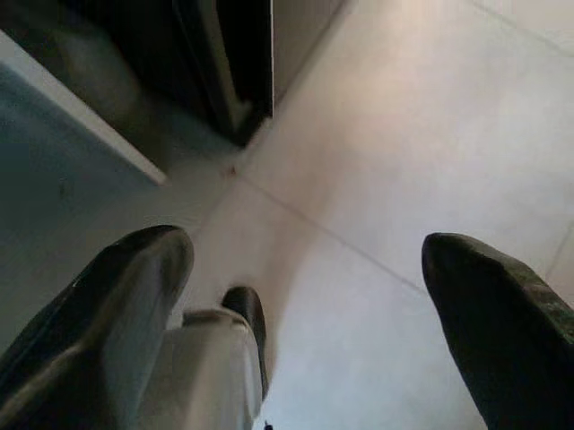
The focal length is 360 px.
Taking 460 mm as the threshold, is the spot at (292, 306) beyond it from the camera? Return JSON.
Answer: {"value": true}
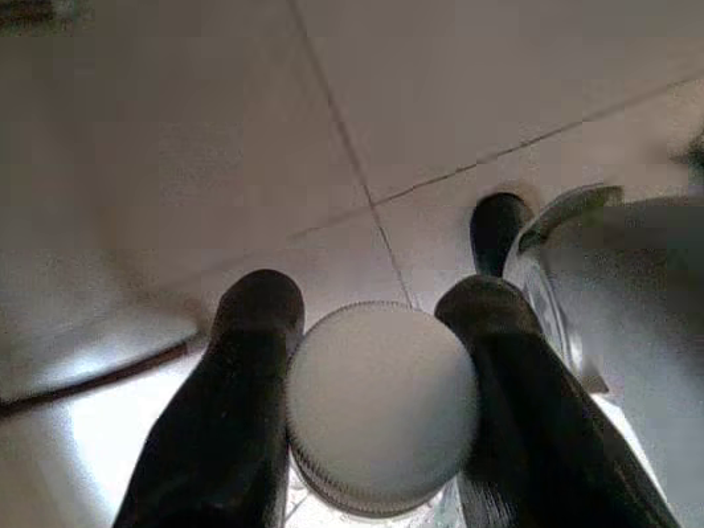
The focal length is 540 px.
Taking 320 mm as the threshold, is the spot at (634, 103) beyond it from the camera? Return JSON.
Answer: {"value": true}
